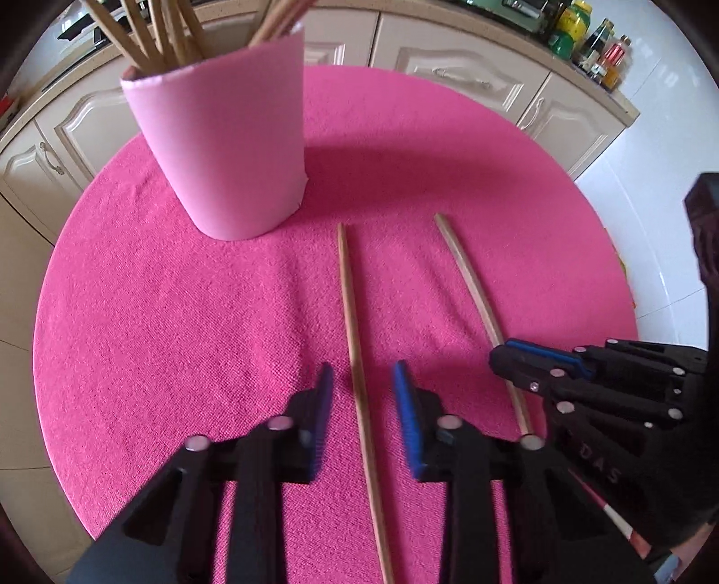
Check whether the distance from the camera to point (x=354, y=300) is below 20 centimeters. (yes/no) yes
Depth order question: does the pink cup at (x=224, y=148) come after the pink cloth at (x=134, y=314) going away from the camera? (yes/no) no
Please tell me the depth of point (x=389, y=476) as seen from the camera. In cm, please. 11.7 centimeters
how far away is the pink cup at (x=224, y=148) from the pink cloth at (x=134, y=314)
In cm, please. 11.1 centimeters
